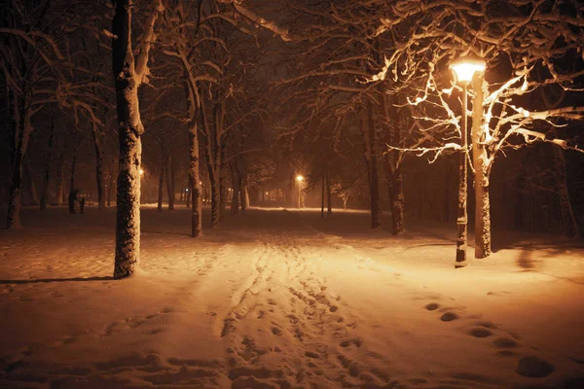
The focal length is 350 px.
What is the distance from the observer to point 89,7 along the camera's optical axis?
14.2 m

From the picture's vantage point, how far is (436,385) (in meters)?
3.30

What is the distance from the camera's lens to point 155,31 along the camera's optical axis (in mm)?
8523

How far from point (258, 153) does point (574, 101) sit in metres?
25.9

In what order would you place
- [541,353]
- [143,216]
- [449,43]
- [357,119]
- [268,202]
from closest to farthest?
1. [541,353]
2. [449,43]
3. [357,119]
4. [143,216]
5. [268,202]

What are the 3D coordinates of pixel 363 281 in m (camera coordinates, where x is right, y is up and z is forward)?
(1.56, -1.89, 7.55)

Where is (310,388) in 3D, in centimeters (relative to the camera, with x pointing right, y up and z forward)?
(18, -189, 339)

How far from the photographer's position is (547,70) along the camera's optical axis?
60.6 ft

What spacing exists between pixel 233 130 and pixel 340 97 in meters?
11.7

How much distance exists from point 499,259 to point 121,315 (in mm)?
9337

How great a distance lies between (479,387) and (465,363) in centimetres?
50

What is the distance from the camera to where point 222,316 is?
5.43 m

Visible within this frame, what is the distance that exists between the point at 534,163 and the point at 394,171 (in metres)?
10.5

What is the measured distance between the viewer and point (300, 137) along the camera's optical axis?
823 inches

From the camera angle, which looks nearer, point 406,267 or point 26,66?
point 406,267

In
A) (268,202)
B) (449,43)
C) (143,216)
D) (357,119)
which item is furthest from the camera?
(268,202)

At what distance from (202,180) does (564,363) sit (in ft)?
163

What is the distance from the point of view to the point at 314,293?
6820 millimetres

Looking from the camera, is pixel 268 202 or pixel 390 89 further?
pixel 268 202

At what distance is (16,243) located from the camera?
12.1 m

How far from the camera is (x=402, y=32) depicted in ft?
54.1

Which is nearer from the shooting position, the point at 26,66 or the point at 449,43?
the point at 449,43

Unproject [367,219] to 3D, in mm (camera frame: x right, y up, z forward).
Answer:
(6292, -2070, 28953)
